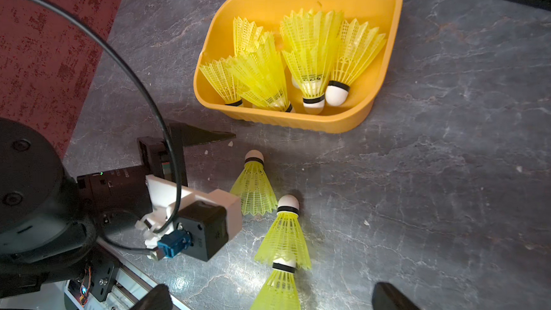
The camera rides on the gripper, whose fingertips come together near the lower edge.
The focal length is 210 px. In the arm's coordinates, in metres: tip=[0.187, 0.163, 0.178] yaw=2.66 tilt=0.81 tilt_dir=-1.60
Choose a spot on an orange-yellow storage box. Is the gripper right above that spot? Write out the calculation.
Orange-yellow storage box: pixel (300, 120)
Spot straight below the gripper: (334, 259)
Offset right in the picture ~ -0.016 m
Offset up in the picture ~ 0.134 m
Picture right, in the arm's axes = (cos(yaw), sin(yaw)) = (cos(2.66), sin(2.66)) = (-0.886, 0.463)
Picture up, in the arm's axes = (-sin(yaw), cos(yaw)) = (-0.463, -0.886)
Move = offset right * picture right + offset up * picture up = -0.016 * (-0.886, 0.463) + 0.134 * (-0.463, -0.886) = (-0.048, -0.126) m
Goal = tip + move = (0.187, 0.163) + (-0.048, -0.126) = (0.139, 0.037) m
Length of the move = sqrt((-0.048)**2 + (-0.126)**2) = 0.135 m
Lined up (within 0.02 m)? 0.135 >= 0.02, so no
